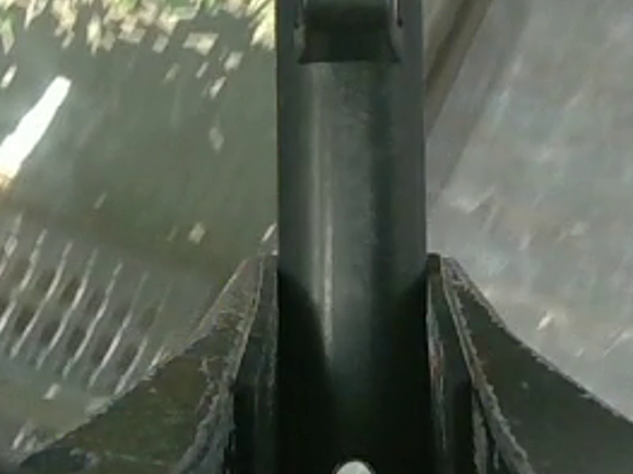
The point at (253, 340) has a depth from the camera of 11.2 cm.
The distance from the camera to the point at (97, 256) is 35.9 cm.
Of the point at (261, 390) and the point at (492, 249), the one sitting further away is the point at (492, 249).
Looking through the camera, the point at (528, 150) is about 43.7 cm away.
